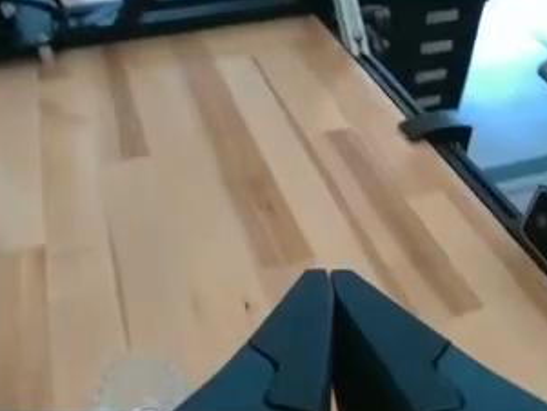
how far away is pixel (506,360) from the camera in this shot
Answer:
I'd say 13.9 inches.
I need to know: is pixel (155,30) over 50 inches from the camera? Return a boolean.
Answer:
false
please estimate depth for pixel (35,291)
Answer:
Its depth is about 15.7 inches.
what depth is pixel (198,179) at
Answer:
It's roughly 19.3 inches from the lens.
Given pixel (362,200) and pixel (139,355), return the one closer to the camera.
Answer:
Should be pixel (139,355).
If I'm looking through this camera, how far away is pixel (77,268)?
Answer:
It's about 16.3 inches away.
